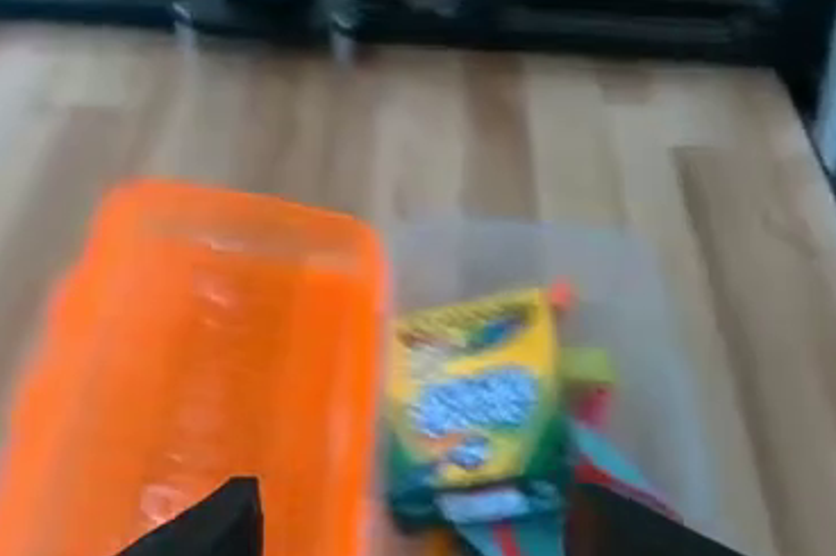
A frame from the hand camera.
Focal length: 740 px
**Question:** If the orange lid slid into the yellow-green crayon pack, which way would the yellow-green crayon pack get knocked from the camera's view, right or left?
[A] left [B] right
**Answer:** B

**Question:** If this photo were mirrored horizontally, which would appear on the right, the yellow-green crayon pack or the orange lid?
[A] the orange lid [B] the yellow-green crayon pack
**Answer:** A

